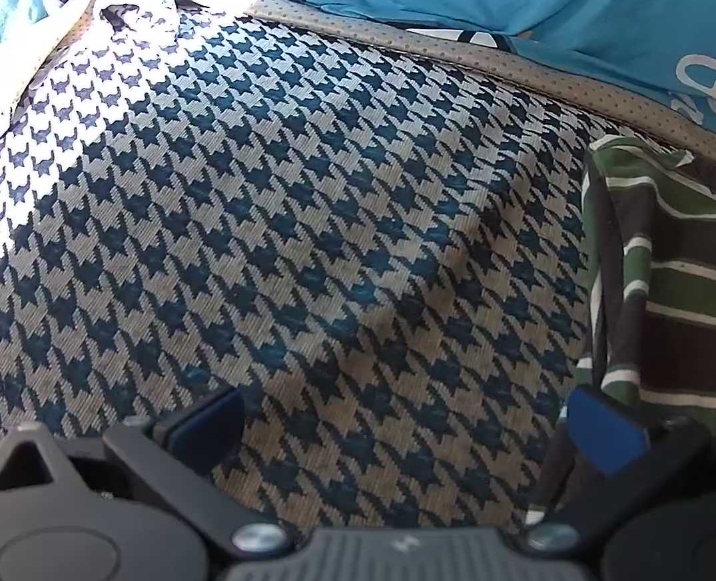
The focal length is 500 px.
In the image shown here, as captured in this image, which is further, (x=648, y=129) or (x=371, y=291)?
(x=648, y=129)

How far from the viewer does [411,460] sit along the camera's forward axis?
0.190 metres

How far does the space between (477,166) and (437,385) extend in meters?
0.137

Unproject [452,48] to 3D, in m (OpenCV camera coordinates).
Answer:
(0.066, -0.175, 0.324)

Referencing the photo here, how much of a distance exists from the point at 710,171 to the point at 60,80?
45.1 cm

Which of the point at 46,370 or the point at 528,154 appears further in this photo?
the point at 528,154

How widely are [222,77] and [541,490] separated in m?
0.297

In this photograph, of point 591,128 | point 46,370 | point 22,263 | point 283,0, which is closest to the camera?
point 46,370

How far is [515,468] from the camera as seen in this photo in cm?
19.1

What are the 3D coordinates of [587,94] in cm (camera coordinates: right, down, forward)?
(16.8, -14.5, 31.9)

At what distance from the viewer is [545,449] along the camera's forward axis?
7.72 inches

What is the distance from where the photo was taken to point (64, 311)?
0.199m

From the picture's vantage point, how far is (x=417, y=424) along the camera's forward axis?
0.199 m

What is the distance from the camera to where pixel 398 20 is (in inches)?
13.55

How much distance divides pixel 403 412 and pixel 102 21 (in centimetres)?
37.3

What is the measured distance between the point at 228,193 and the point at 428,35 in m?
0.206

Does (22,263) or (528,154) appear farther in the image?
(528,154)

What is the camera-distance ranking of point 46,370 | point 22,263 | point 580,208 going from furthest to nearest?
point 580,208, point 22,263, point 46,370

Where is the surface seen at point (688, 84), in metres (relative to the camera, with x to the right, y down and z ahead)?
(0.266, -0.168, 0.313)

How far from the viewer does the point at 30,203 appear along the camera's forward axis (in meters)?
0.223

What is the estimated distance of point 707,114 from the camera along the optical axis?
1.047 ft

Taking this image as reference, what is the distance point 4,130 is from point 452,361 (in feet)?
0.980

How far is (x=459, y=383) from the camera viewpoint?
210 mm
